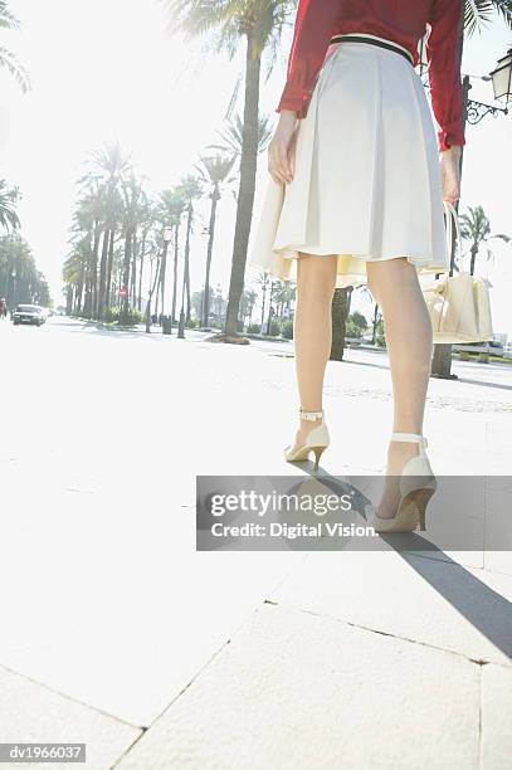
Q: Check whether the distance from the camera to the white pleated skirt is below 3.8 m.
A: Yes
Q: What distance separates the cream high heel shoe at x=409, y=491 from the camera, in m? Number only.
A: 1.63
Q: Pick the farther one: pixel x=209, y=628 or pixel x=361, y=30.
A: pixel x=361, y=30
